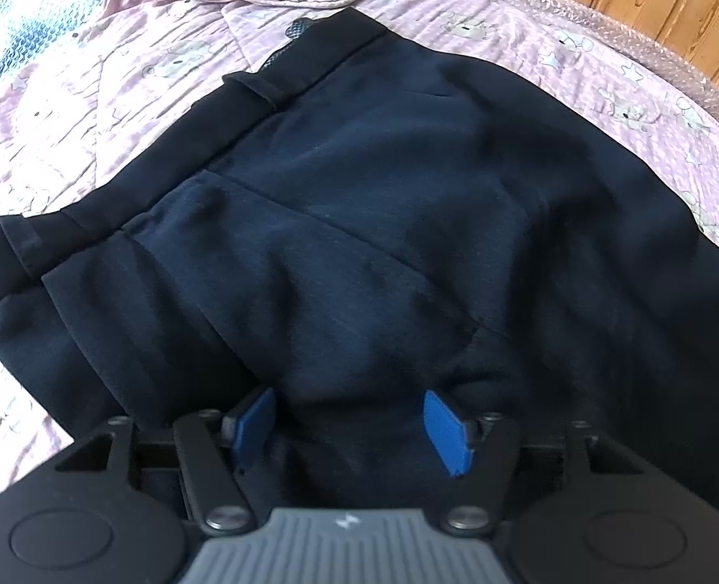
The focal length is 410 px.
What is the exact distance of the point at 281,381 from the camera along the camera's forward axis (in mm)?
160

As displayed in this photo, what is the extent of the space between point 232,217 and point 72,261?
86mm

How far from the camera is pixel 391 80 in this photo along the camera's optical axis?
0.884 feet

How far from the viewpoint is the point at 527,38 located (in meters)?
0.356

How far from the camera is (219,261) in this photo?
176 mm

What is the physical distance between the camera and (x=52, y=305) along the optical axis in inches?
5.84

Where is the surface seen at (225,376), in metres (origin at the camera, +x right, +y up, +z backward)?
(-0.055, -0.035, -0.156)

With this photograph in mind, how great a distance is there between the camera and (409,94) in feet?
0.840

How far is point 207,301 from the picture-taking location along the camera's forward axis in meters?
0.166

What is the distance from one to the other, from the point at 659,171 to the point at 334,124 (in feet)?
1.004

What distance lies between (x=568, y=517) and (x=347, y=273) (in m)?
0.140

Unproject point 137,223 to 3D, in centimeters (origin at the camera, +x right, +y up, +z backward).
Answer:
(-11.7, 3.7, -18.8)

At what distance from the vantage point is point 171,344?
0.153m

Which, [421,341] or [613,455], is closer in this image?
[613,455]

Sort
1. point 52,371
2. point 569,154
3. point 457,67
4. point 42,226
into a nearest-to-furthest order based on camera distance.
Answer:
point 52,371, point 42,226, point 569,154, point 457,67

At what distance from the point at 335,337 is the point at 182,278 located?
2.92 inches

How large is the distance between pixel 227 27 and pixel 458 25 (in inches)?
9.52

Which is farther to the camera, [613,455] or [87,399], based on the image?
[87,399]

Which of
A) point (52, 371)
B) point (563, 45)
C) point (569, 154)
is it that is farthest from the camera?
point (563, 45)

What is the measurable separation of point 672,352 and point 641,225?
82 millimetres

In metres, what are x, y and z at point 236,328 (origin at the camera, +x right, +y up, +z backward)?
(-0.051, -0.015, -0.162)

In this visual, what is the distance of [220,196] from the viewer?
0.197m

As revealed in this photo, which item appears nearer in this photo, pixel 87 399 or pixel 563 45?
pixel 87 399
